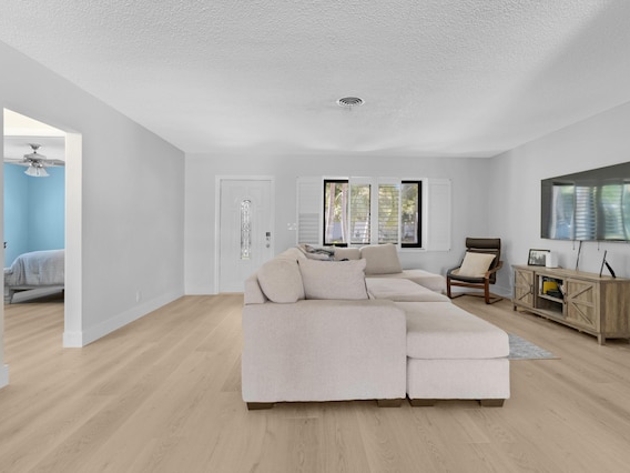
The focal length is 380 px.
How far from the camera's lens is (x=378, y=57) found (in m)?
2.79

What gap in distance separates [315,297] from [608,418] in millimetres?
1838

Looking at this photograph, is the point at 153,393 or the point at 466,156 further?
the point at 466,156

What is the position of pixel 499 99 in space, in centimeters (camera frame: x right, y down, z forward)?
(178, -132, 360)

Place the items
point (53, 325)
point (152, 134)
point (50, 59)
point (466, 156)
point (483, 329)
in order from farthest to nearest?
point (466, 156)
point (152, 134)
point (53, 325)
point (50, 59)
point (483, 329)

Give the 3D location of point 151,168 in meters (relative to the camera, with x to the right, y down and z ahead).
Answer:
(-2.14, -0.89, 5.08)

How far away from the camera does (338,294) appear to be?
2.46m

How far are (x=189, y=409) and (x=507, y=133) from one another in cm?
474

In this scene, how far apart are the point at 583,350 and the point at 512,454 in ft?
7.12

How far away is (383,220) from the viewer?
6449 mm

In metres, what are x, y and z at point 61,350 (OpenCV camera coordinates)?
(-2.26, 1.02, 3.50)

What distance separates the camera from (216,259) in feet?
21.1

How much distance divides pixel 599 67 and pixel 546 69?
0.39 metres

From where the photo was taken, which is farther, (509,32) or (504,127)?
(504,127)

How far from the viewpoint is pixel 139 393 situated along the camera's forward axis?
2.55 m

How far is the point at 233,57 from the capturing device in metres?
2.83

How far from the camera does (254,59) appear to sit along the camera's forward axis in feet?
9.39

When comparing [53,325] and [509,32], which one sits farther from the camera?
[53,325]

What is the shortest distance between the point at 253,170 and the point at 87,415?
15.4 ft

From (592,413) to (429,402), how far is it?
3.09 ft

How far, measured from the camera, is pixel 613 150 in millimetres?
3860

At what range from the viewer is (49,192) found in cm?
796

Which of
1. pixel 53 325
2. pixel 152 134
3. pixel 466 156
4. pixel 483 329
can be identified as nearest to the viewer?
pixel 483 329
